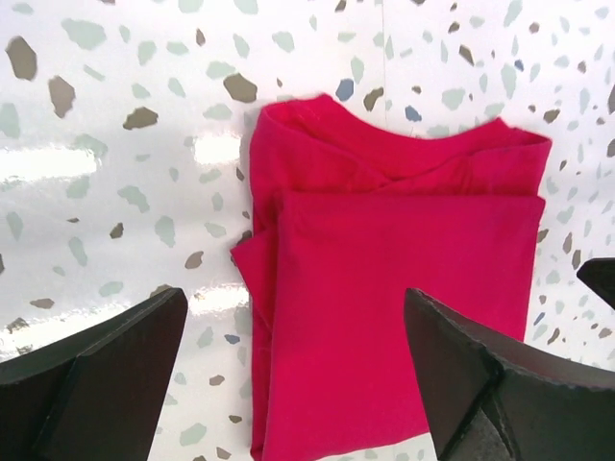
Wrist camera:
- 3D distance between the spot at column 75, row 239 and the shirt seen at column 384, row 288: 19 cm
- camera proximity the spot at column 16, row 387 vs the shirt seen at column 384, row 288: the spot at column 16, row 387
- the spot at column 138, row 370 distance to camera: 11 cm
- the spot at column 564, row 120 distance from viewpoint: 33 cm
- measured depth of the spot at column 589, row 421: 5 cm
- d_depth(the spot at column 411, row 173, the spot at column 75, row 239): 6 cm
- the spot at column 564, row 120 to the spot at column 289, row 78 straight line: 25 cm
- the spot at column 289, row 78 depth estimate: 24 cm
